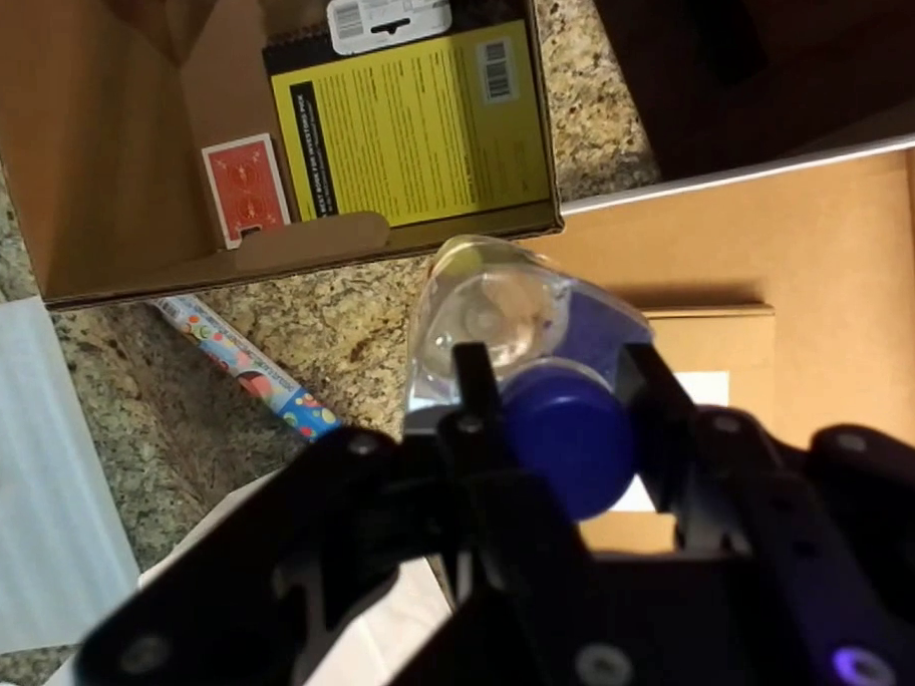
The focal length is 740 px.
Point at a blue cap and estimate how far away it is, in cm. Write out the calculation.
Location: (568, 435)
Opposite edges: (520, 376), (623, 492)
Size in pixels = sqrt((623 - 520)^2 + (492 - 376)^2) = 155 px
Actual size ≈ 3.1 cm
Distance = focal length * actual size / size in pixels = 740 * 3.1 / 155 = 14.8 cm
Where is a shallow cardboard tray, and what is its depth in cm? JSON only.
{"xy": [844, 255], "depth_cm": 59.8}
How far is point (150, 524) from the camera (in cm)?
63.4
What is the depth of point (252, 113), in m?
0.637
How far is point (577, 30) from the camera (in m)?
0.597
